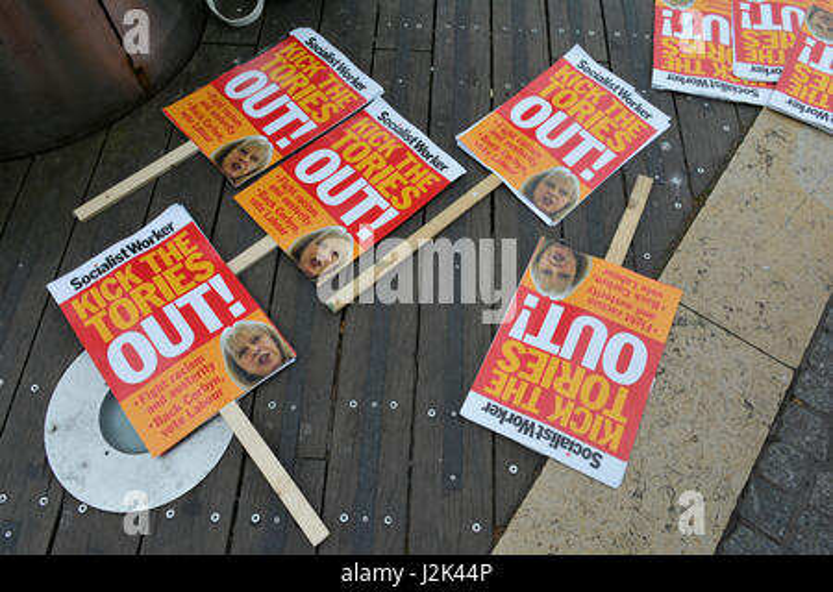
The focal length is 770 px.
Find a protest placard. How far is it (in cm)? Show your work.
Pixel: (169, 328)
Opposite edges: (110, 248), (226, 404)
Span in pixels = √((226 - 110)² + (404 - 248)²) = 194 px
Actual span ≈ 56.6 cm
Depth = focal length × actual span / span in pixels = 770 × 56.6 / 194 = 224.6 cm
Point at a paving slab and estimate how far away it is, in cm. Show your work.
Pixel: (665, 456)
Opposite edges: (495, 552), (772, 359)
Span in pixels = √((772 - 495)² + (552 - 359)²) = 338 px
Actual span ≈ 93.0 cm
Depth = focal length × actual span / span in pixels = 770 × 93.0 / 338 = 211.9 cm
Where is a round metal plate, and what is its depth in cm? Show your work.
Pixel: (111, 463)
Opposite edges: (47, 420), (198, 481)
Span in pixels = √((198 - 47)² + (481 - 420)²) = 163 px
Actual span ≈ 44.4 cm
Depth = focal length × actual span / span in pixels = 770 × 44.4 / 163 = 209.7 cm
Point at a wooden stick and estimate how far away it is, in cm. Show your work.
Pixel: (411, 243)
Opposite edges: (330, 308), (498, 178)
Span in pixels = √((498 - 330)² + (308 - 178)²) = 212 px
Actual span ≈ 65.3 cm
Depth = focal length × actual span / span in pixels = 770 × 65.3 / 212 = 237.2 cm
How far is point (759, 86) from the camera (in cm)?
267.5
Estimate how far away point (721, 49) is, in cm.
273.2
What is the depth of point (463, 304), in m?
2.315
